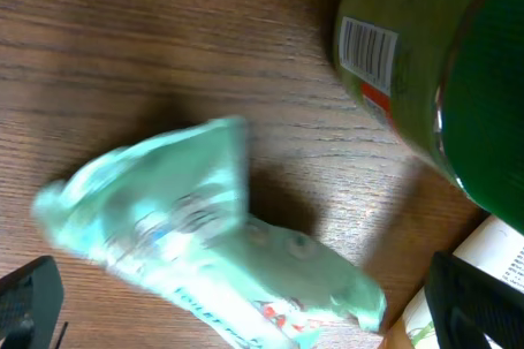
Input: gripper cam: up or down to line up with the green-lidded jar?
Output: up
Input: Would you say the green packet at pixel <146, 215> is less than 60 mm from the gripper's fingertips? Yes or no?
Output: Yes
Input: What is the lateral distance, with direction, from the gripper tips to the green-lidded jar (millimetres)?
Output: 37 right
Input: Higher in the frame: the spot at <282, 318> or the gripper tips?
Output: The gripper tips
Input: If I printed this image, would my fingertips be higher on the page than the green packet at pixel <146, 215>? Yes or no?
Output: No
